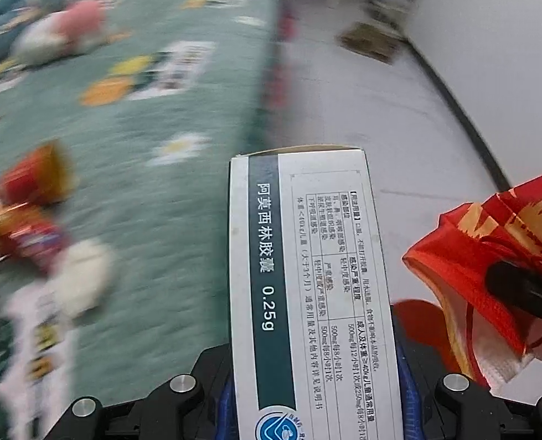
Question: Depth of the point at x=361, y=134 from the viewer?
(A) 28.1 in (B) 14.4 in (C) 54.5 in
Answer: (C) 54.5 in

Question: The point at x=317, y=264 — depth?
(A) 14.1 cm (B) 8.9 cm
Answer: (B) 8.9 cm

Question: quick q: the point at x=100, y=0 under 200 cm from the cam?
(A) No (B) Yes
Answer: (B) Yes

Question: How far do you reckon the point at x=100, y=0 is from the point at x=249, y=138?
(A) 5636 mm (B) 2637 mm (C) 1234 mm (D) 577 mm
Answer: (C) 1234 mm

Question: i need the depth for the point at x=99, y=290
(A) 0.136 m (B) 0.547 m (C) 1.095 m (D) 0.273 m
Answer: (D) 0.273 m

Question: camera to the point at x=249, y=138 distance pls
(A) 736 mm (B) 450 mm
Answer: (B) 450 mm

